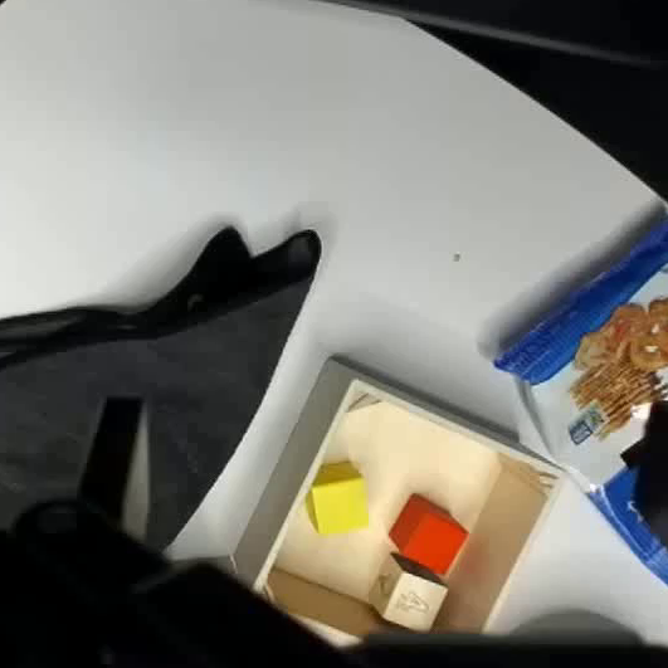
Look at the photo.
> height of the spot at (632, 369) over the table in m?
0.031 m
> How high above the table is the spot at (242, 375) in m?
0.023 m
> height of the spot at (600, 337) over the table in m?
0.024 m
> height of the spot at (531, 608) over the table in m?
0.000 m
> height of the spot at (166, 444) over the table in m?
0.019 m
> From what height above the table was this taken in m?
0.517 m
